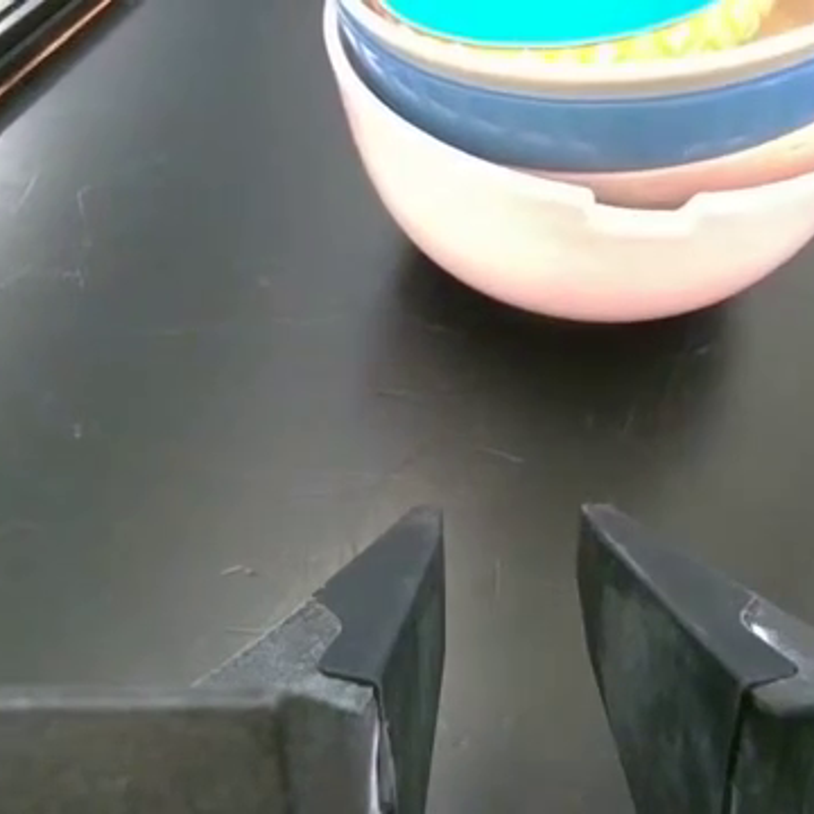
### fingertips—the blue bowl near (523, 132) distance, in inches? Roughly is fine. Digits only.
4

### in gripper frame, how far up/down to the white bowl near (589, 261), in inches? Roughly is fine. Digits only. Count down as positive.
-1

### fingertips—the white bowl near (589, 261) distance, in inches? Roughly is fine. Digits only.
4

